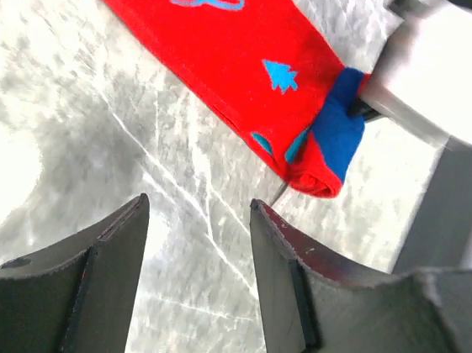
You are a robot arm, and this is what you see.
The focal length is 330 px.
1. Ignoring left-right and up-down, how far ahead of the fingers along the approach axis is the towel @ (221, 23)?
17.9 cm.
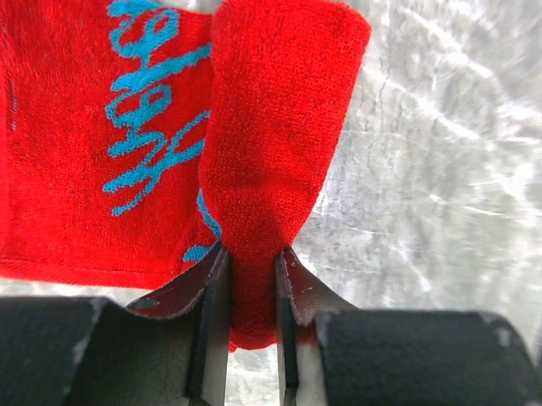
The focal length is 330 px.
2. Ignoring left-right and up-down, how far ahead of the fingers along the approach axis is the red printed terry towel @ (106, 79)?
4.2 cm.
